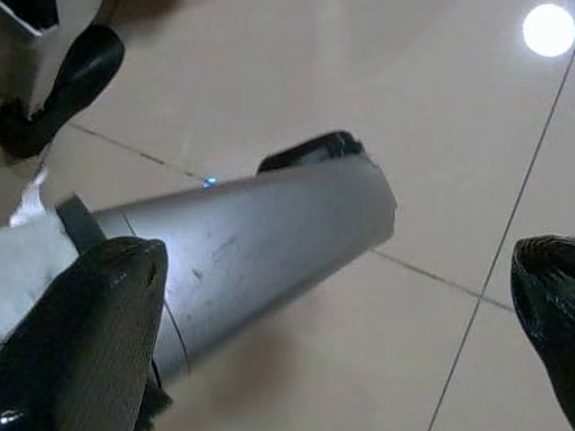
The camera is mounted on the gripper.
From the viewpoint of this photo, the spot at 131,416 is 85 millimeters away.
From the viewpoint of this photo, the spot at 409,148 is 628 millimeters away.
From the viewpoint of this photo, the spot at 285,245 is 221 millimeters away.
From the viewpoint of this photo, the spot at 409,262 is 619 millimeters away.
